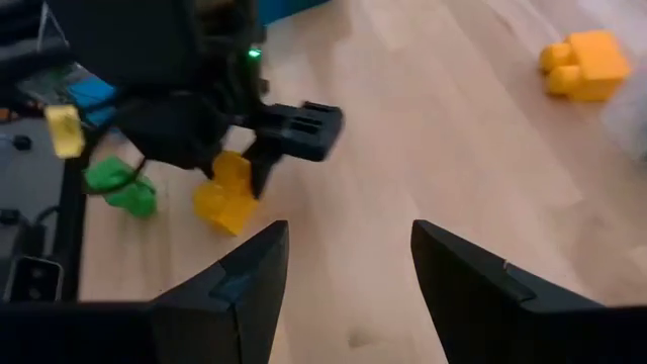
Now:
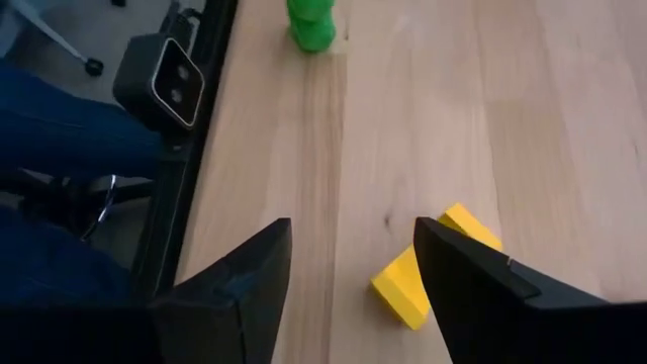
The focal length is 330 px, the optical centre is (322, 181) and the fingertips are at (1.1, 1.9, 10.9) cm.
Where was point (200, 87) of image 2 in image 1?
[58, 276]
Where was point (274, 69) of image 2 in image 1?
[119, 240]
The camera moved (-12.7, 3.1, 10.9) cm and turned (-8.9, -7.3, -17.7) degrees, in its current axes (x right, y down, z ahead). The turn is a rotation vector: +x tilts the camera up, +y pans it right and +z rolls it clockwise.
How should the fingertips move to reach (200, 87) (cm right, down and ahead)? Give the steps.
In image 1: (58, 276)
Lens distortion: small
With the camera's turn undone = (58, 276) rotated by (8.9, 7.3, 17.7) degrees = (116, 148)
Disparity in x = 116 − 200 = -84 px
Pixels from centre = 116 − 322 = -206 px
Depth = (focal length × move right − pixels from centre × move ahead) ÷ disparity = (330 × (-12.7) − (-206) × 10.9) ÷ (-84) = (-4191 − (-2245.4)) ÷ (-84) = -1945.6 ÷ (-84) = 23.2 cm
Right of the camera = (x − centre x) × depth ÷ focal length = (200 − 322) × 23.2 ÷ 330 = -8.6 cm
Down from the camera = (y − centre y) × depth ÷ focal length = (87 − 181) × 23.2 ÷ 330 = -6.6 cm
From the fingertips = (right, down, depth) − fingertips = (-8.6, -6.6, 23.2) − (1.1, 1.9, 10.9) = (-9.7, -8.5, 12.3) cm
Between the fingers? no
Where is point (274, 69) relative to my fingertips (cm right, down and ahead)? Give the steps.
In image 1: (119, 240)
Lens distortion: small
With the camera's turn undone = (119, 240) rotated by (8.9, 7.3, 17.7) degrees = (173, 133)
Disparity in x = 173 − 274 = -101 px
Pixels from centre = 173 − 322 = -149 px
Depth = (focal length × move right − pixels from centre × move ahead) ÷ disparity = (330 × (-12.7) − (-149) × 10.9) ÷ (-101) = (-4191 − (-1624.1)) ÷ (-101) = -2566.9 ÷ (-101) = 25.4 cm
Right of the camera = (x − centre x) × depth ÷ focal length = (274 − 322) × 25.4 ÷ 330 = -3.7 cm
Down from the camera = (y − centre y) × depth ÷ focal length = (69 − 181) × 25.4 ÷ 330 = -8.6 cm
From the fingertips = (right, down, depth) − fingertips = (-3.7, -8.6, 25.4) − (1.1, 1.9, 10.9) = (-4.8, -10.5, 14.5) cm
Between the fingers? no
